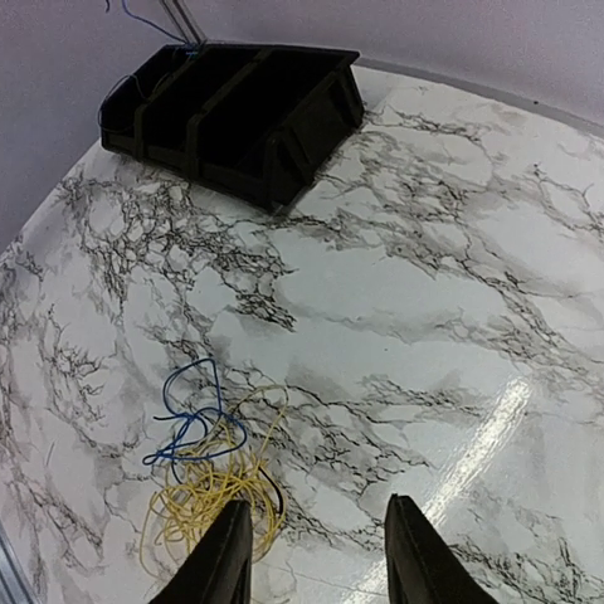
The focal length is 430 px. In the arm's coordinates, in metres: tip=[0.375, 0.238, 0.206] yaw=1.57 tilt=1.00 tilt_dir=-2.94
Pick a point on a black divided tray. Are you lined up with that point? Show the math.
Black divided tray: pixel (243, 118)
Going straight down, the gripper lands at: (408, 518)
Error right in the image ≈ -0.128 m
Error up in the image ≈ 0.396 m
Image right, in the arm's axes = (cos(yaw), sin(yaw)) = (cos(1.57), sin(1.57)) = (0.001, 1.000)
Image up, in the arm's axes = (-sin(yaw), cos(yaw)) = (-1.000, 0.001)
Move = error right × image right + error up × image up = -0.128 × (0.001, 1.000) + 0.396 × (-1.000, 0.001) = (-0.396, -0.128) m
New position = tip + move = (0.375, 0.238) + (-0.396, -0.128) = (-0.021, 0.110) m
Distance to move = √((-0.396)² + (-0.128)²) = 0.416 m
Lined up (within 0.02 m)? 0.416 ≥ 0.02, so no
